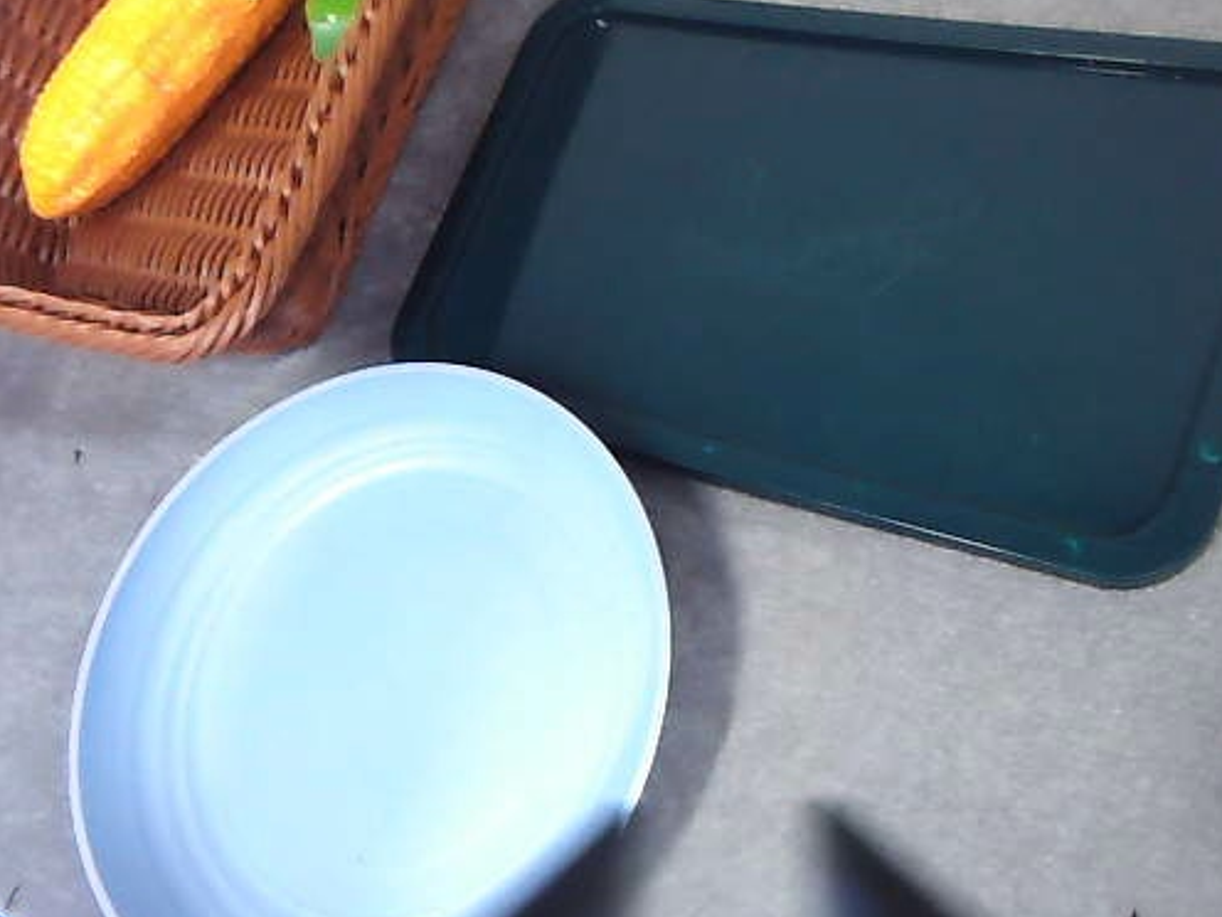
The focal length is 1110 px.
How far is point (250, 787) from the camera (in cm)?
34.8
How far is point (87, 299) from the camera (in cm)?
42.3
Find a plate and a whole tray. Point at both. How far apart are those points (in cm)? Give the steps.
Plate: at (370, 696), depth ≈ 34.5 cm
Whole tray: at (900, 262), depth ≈ 32.8 cm
Offset across the image ≈ 20.7 cm
Depth offset = 34.5 − 32.8 = 1.7 cm
Straight-line distance = √(offset across the image² + depth offset²) = √(20.7² + 1.7²) = 20.8 cm
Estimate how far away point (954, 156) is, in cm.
33.2
